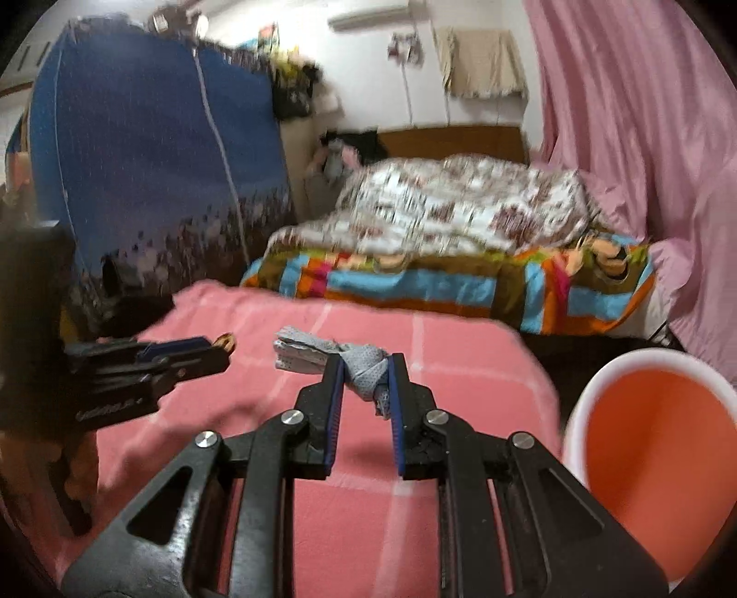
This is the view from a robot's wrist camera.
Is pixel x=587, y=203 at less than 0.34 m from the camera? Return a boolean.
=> False
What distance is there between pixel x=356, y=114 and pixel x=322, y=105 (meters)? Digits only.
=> 0.35
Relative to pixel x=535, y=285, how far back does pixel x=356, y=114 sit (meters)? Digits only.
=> 1.77
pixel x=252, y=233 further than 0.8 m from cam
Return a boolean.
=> True
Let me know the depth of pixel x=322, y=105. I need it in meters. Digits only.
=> 2.27
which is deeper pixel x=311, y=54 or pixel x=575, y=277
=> pixel x=311, y=54
